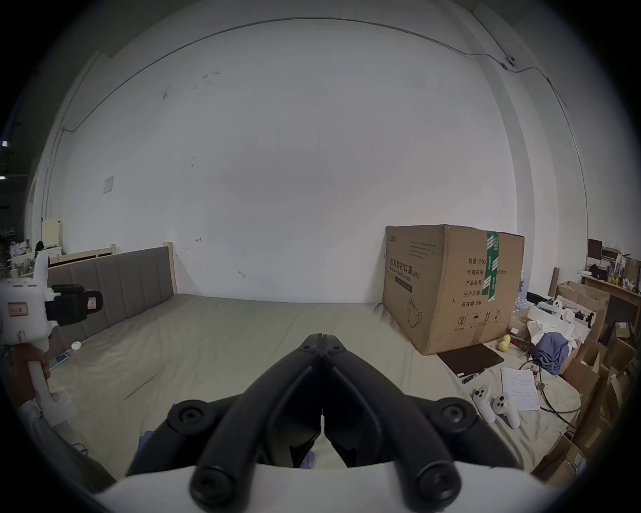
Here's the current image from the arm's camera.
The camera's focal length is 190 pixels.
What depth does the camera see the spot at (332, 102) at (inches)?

I'd estimate 40.2 in.

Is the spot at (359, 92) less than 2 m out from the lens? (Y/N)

Y

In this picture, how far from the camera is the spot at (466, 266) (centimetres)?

The camera is 55.2 cm from the spot at (466, 266).

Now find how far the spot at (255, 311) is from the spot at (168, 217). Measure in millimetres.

About 1000 mm.

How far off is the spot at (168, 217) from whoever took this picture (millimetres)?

Estimated at 1125 mm.

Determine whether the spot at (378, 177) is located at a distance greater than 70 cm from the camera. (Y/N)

Y

